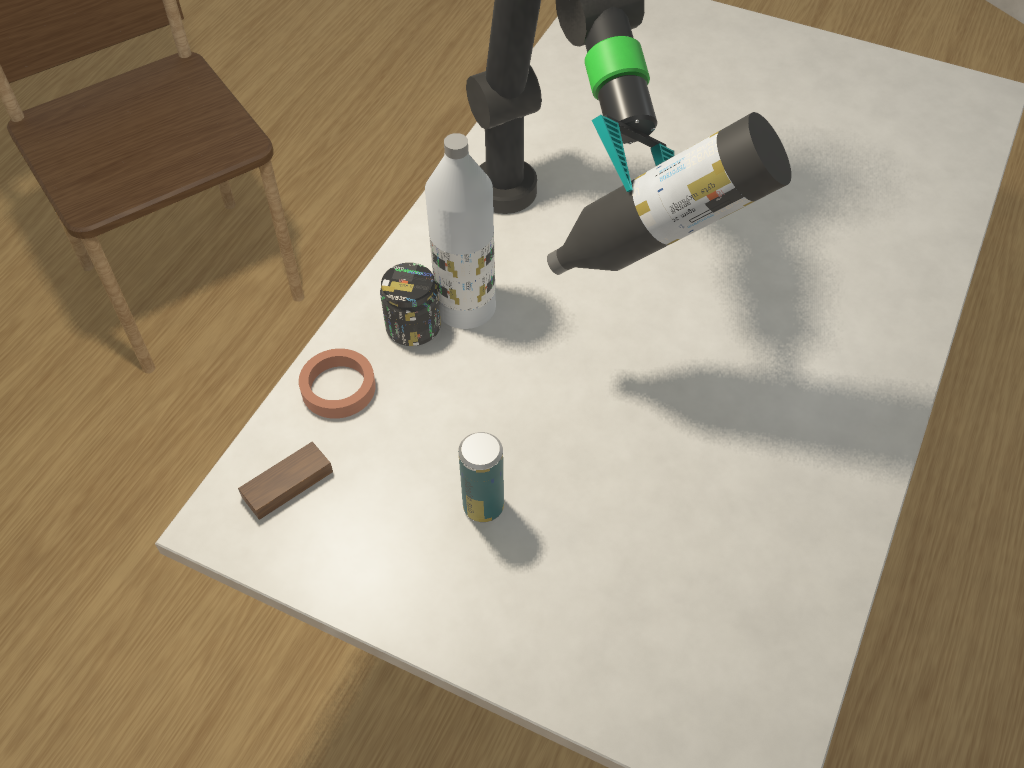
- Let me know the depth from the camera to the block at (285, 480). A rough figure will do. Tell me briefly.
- I'd say 1.4 m.
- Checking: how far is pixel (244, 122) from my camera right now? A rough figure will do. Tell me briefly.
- Maybe 2.2 m.
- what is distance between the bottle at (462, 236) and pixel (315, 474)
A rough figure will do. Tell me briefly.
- 0.4 m or so.
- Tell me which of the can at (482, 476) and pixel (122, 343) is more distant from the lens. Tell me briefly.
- Pixel (122, 343) is more distant.
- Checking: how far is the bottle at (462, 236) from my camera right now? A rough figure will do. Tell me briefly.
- Somewhere near 1.4 m.
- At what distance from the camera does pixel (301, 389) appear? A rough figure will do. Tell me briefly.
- Looks like 1.4 m.
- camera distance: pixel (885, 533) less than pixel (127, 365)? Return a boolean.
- true
